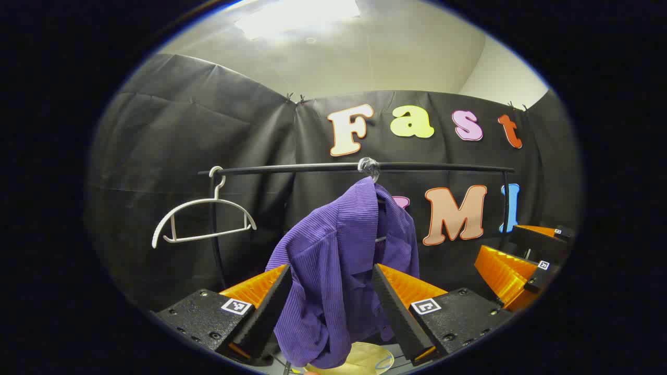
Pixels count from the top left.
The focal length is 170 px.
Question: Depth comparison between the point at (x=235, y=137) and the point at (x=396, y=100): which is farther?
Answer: the point at (x=396, y=100)

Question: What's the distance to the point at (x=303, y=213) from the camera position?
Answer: 83.0 cm

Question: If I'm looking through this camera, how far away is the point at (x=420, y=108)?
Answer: 66.3 cm

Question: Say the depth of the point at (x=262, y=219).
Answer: 70.2 cm

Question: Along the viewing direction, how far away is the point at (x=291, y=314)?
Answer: 13.5 cm

